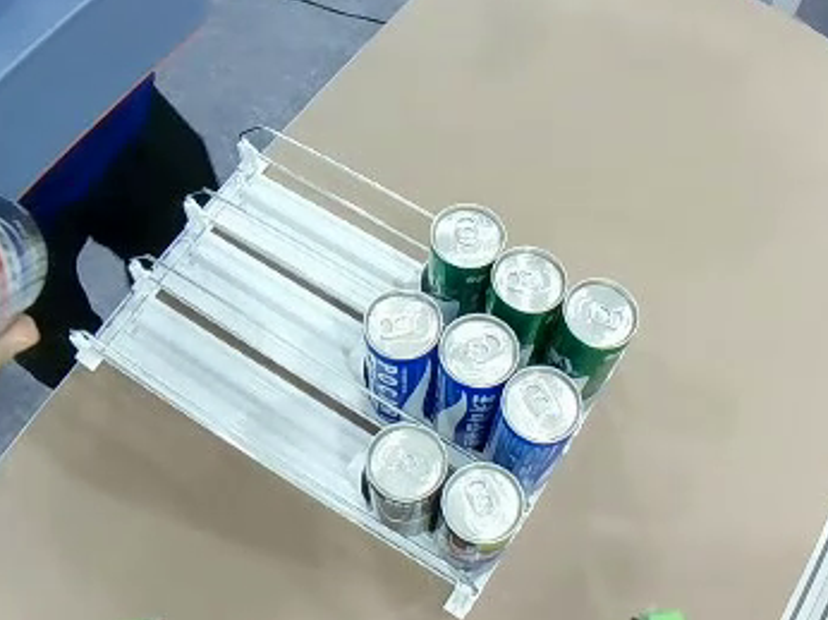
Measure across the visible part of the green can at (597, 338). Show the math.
Physical size ~ 4.4 cm
Opposite edges: (562, 321), (622, 351)
Apparent size = sqrt((622 - 562)**2 + (351 - 321)**2) = 67 px
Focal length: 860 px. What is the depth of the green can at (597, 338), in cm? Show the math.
Depth = focal length * physical size / apparent size = 860 * 4.4 / 67 = 56.5 cm
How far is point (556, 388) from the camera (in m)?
0.536
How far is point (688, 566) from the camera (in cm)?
63.6
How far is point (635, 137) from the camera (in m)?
0.791
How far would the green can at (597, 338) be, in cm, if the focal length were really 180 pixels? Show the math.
Depth = focal length * physical size / apparent size = 180 * 4.4 / 67 = 11.8 cm
